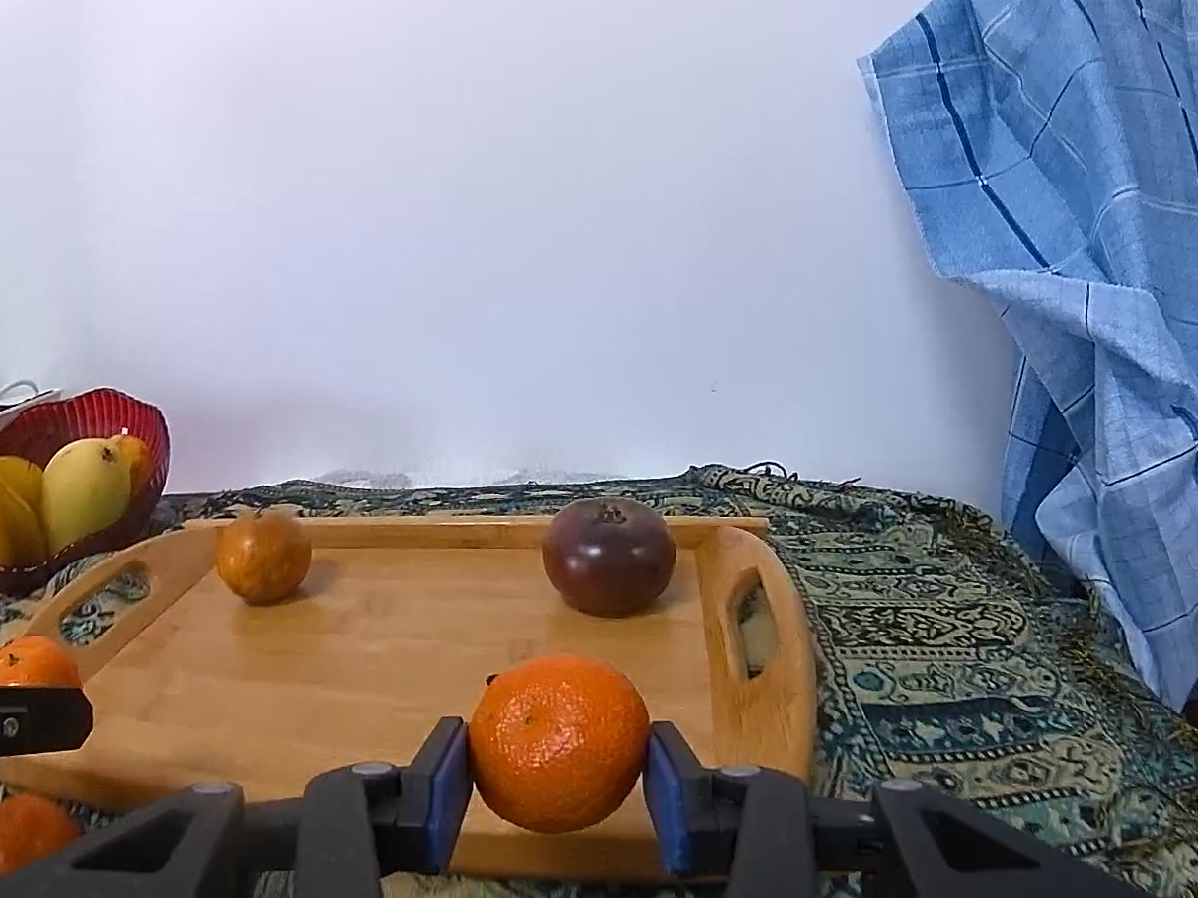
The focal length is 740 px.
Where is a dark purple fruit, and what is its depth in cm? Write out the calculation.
Position in the image: (607, 549)
Edge pixels: (543, 557), (675, 557)
Apparent span = 675 - 543 = 132 px
True span ≈ 6.3 cm
Depth = focal length × true span / apparent span = 740 × 6.3 / 132 = 35.3 cm
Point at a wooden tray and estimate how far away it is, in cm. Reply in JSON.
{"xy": [201, 683], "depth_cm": 30.9}
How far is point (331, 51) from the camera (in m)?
0.541
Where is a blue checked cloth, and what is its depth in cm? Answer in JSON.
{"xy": [1117, 121], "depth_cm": 34.8}
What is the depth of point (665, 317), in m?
0.622
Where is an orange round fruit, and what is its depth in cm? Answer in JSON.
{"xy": [558, 731], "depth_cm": 12.6}
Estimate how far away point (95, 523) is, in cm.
45.9
